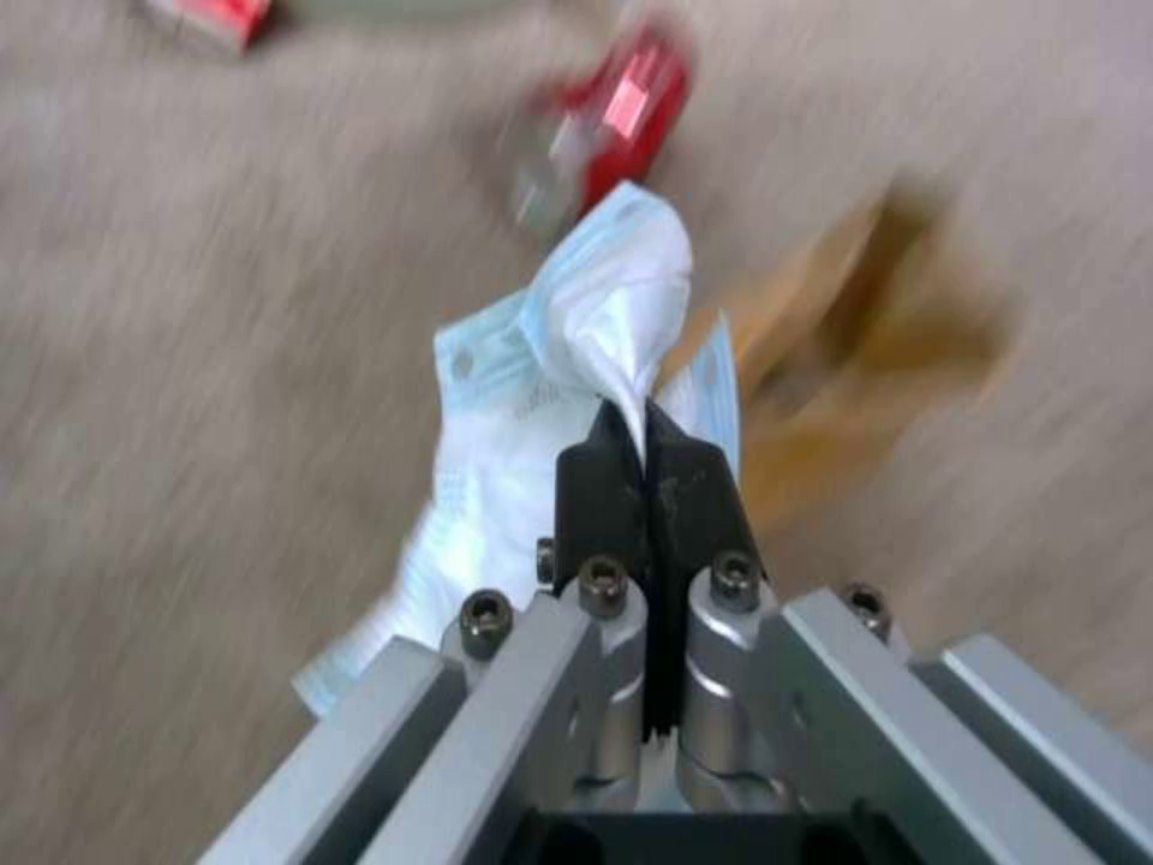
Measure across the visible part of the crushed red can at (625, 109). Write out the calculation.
Real span ≈ 13.4 cm
Opposite edges: (508, 186), (692, 65)
Apparent span = √((692 − 508)² + (186 − 65)²) = 220 px
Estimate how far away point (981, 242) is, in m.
0.332
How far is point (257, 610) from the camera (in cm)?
21.0
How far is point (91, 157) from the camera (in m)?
0.352
